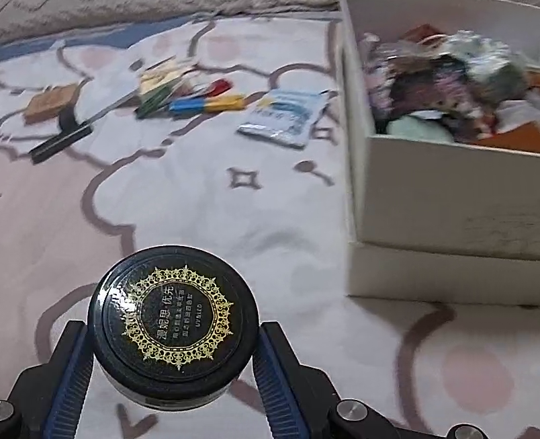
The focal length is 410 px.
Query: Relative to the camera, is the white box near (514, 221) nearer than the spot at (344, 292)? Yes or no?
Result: yes
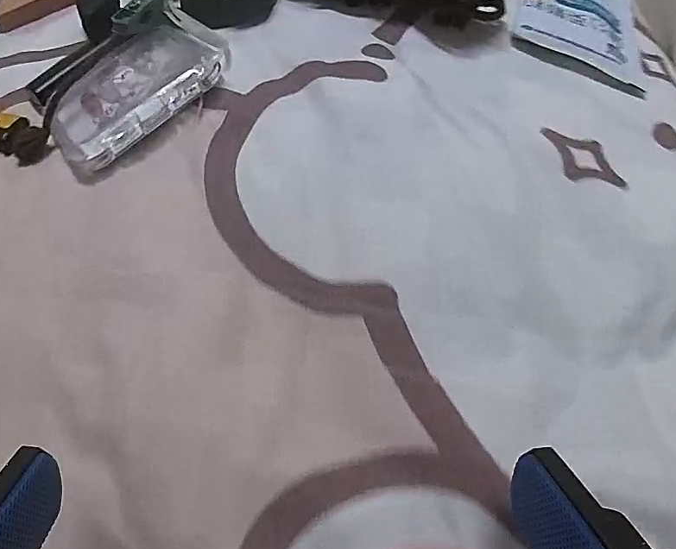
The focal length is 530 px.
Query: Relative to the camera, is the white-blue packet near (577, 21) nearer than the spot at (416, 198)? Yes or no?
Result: no
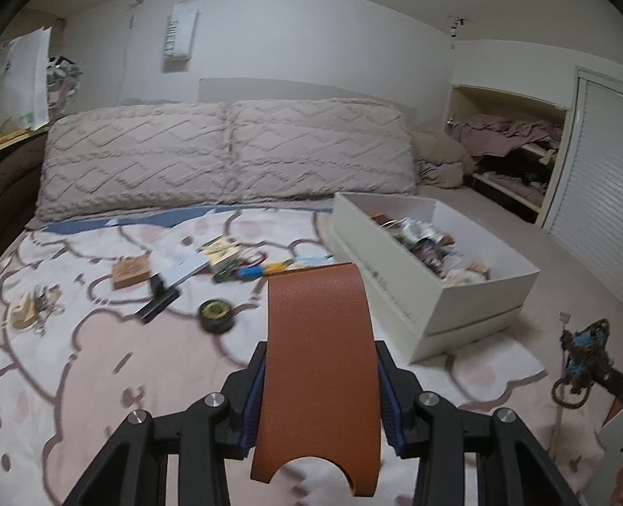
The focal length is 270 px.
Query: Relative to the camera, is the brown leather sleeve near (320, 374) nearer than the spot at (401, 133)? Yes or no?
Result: yes
